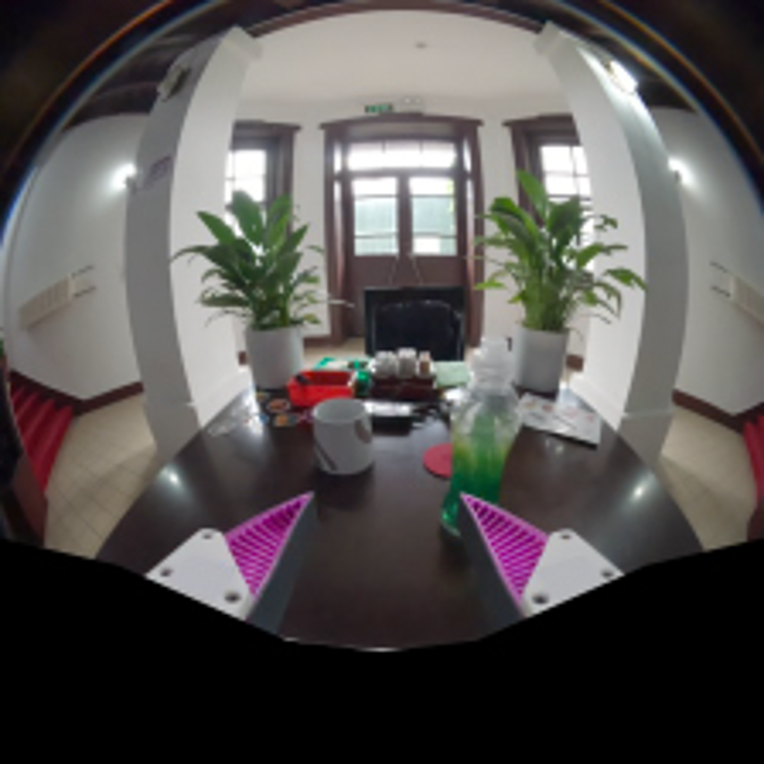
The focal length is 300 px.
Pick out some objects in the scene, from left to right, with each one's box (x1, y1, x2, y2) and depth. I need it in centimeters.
- potted green plant: [174, 191, 341, 389]; 61.6 cm
- red tray: [286, 372, 355, 409]; 62.6 cm
- white mug: [314, 399, 372, 474]; 41.1 cm
- dark condiment tray: [368, 375, 440, 402]; 66.8 cm
- small white jar: [375, 351, 399, 379]; 68.4 cm
- small white jar: [399, 348, 416, 379]; 67.9 cm
- red coaster: [423, 443, 454, 478]; 46.5 cm
- green soap bottle: [440, 338, 522, 535]; 25.2 cm
- potted green plant: [474, 171, 645, 392]; 64.8 cm
- magazine: [518, 392, 600, 443]; 53.8 cm

